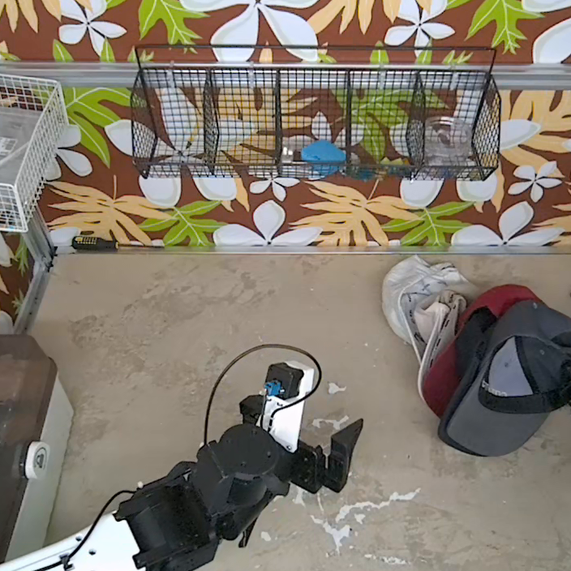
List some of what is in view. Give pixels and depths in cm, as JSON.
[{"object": "white baseball cap", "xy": [420, 295], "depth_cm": 113.7}, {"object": "blue object in basket", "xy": [322, 155], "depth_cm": 96.7}, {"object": "black wire basket", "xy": [247, 111], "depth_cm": 98.9}, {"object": "maroon baseball cap", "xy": [446, 366], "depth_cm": 94.2}]
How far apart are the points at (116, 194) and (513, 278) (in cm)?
80.8
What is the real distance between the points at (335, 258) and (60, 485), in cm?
66.3
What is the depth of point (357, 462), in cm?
94.3
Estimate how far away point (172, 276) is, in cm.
119.6
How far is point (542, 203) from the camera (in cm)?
118.2
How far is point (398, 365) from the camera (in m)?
1.065
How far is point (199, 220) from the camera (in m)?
1.226
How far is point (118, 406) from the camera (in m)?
1.000
